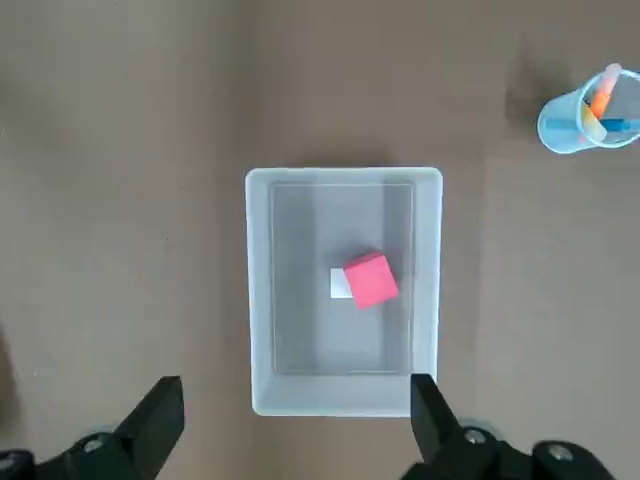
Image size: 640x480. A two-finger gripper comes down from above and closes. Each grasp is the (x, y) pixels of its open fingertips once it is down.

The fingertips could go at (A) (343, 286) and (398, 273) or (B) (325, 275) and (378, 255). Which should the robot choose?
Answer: A

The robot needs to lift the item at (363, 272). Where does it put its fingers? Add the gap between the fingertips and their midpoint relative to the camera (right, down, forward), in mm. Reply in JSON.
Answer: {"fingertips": [[343, 287], [395, 267]], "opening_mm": 78, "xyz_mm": [68, 50, 543]}

